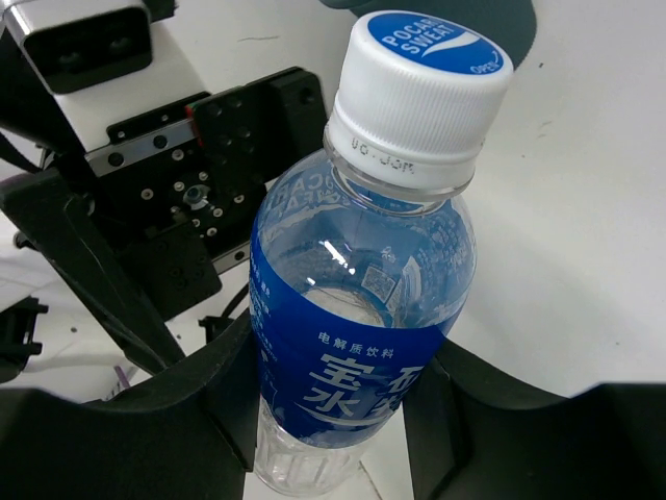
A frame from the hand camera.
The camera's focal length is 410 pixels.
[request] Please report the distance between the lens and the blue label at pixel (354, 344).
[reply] roughly 3.4 inches
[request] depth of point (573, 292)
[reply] roughly 17.1 inches
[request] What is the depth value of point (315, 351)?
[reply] roughly 3.6 inches
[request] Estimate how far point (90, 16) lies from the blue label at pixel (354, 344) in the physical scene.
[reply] roughly 5.6 inches
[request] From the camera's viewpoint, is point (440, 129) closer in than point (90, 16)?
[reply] yes
